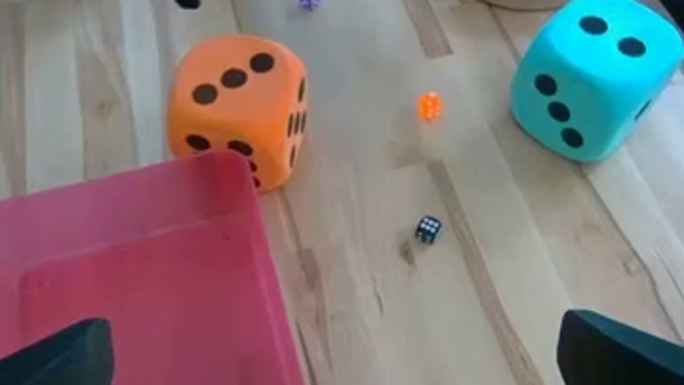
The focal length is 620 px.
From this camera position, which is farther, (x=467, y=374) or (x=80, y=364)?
(x=467, y=374)

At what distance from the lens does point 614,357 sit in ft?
0.304

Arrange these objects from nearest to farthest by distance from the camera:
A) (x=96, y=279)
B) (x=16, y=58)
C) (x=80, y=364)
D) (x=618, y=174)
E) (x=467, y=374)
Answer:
(x=80, y=364) → (x=467, y=374) → (x=96, y=279) → (x=618, y=174) → (x=16, y=58)

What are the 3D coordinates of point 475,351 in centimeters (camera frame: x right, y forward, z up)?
(8.3, 39.0, -10.0)

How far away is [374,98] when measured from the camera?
0.501m

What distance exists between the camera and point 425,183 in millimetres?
457

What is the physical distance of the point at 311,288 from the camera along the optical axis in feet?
1.351

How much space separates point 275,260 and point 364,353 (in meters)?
0.089

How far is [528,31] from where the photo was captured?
539mm

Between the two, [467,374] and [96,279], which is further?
[96,279]

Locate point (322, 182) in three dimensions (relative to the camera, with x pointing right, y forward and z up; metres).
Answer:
(-0.015, 0.458, 0.007)

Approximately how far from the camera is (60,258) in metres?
0.420

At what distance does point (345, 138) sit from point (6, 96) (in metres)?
0.286

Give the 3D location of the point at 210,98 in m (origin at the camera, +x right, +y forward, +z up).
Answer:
(-0.084, 0.397, 0.060)

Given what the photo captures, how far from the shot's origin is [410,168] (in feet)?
1.524

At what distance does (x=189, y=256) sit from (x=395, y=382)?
0.535 feet

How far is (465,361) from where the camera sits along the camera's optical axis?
1.267 ft

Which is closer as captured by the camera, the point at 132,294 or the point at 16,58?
the point at 132,294

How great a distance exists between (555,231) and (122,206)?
29.3cm

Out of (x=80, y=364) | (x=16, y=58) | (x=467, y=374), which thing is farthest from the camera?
(x=16, y=58)

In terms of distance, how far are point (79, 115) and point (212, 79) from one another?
156 millimetres

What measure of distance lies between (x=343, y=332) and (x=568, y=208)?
182mm

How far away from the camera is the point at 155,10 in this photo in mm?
559
